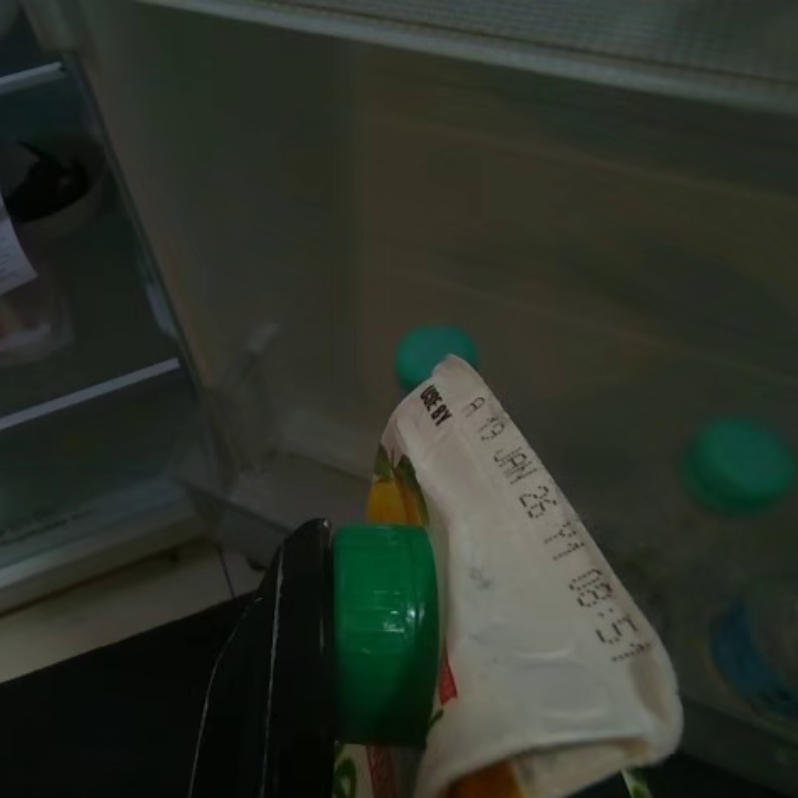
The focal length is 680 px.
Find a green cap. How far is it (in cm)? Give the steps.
Pixel: (384, 571)
Edges: (386, 526), (386, 743)
Span in the image = 743 - 526 = 217 px
Real span ≈ 2.4 cm
Depth = focal length · real span / span in the image = 680 · 2.4 / 217 = 7.5 cm
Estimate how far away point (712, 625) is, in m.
0.281
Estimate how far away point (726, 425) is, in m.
0.225
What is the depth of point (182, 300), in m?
0.389
